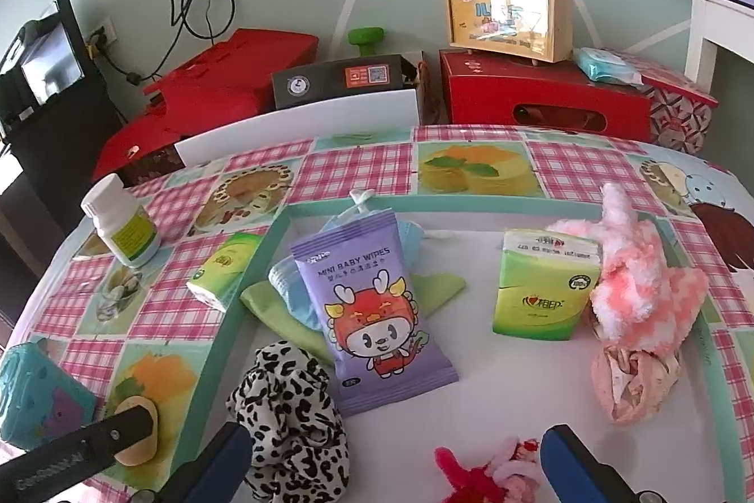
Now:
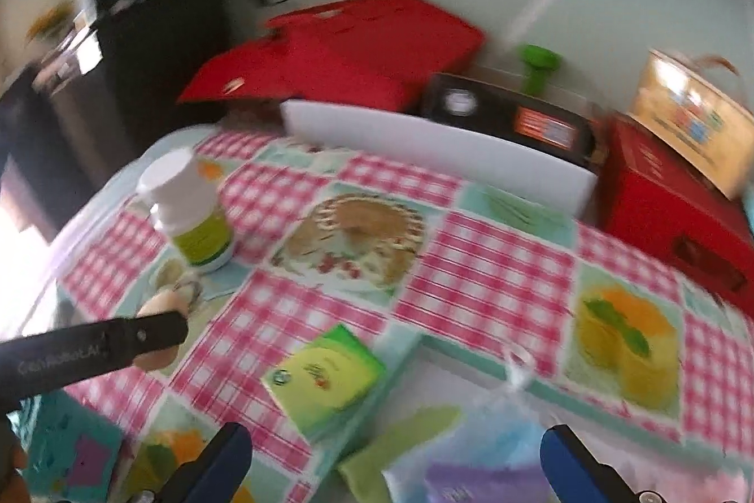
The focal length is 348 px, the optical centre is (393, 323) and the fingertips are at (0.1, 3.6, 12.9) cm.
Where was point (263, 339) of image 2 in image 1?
[189, 276]
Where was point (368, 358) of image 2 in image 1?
[255, 237]
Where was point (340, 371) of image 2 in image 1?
[238, 251]
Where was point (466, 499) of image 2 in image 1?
[326, 256]
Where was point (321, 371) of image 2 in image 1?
[224, 257]
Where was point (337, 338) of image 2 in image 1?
[233, 238]
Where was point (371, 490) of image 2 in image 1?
[270, 305]
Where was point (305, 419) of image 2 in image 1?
[216, 287]
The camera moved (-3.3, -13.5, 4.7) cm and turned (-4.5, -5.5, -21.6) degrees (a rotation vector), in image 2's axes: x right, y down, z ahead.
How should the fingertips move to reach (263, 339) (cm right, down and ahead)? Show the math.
Match in image 1: (189, 276)
Lens distortion: too large to triangulate
Estimated depth ~ 23.6 cm
Right of the camera ~ -9.3 cm
Down from the camera ~ 1.2 cm
From the fingertips = (right, down, depth) - fingertips = (-9.3, 1.2, 23.6) - (0.1, 3.6, 12.9) = (-9.4, -2.4, 10.7) cm
If I closed now, would that point be between the fingertips? no
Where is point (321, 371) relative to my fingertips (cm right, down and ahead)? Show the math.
Match in image 1: (224, 257)
Lens distortion: too large to triangulate
Estimated depth ~ 19.6 cm
Right of the camera ~ -4.2 cm
Down from the camera ~ 2.8 cm
From the fingertips = (right, down, depth) - fingertips = (-4.2, 2.8, 19.6) - (0.1, 3.6, 12.9) = (-4.3, -0.8, 6.7) cm
If I closed now, would that point be between the fingertips? no
